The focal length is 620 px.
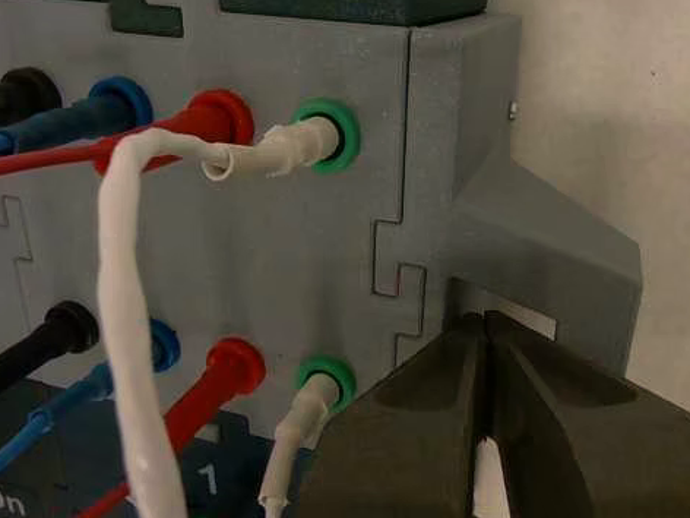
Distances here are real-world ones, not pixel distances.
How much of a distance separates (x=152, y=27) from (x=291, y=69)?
2.9cm

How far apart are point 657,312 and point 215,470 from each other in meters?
0.113

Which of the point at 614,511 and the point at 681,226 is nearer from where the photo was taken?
the point at 614,511

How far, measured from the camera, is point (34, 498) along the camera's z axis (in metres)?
0.208

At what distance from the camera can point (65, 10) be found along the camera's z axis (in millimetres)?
124

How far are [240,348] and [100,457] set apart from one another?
2.98 inches

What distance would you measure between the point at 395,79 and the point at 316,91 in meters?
0.015

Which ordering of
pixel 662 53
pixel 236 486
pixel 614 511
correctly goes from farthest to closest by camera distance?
pixel 236 486 > pixel 662 53 > pixel 614 511

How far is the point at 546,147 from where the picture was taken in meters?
0.122

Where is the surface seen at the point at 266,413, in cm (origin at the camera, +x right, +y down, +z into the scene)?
(-1.7, 3.5, 14.6)

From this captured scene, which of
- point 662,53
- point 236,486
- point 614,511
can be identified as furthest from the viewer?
point 236,486

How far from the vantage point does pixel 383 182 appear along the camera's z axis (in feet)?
0.363

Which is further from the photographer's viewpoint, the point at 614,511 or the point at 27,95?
the point at 27,95

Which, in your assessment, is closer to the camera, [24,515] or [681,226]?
[681,226]

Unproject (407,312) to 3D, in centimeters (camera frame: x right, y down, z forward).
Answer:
(1.2, 1.0, 11.9)

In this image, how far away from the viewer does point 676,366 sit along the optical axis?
0.422 ft

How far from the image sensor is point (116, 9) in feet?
0.393

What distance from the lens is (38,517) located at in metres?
0.211

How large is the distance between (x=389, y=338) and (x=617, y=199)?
5.4 centimetres

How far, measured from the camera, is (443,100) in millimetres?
100

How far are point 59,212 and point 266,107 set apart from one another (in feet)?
0.199

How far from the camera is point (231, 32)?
112 millimetres

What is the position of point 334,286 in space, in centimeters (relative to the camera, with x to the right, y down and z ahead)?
(-0.2, 0.5, 12.4)
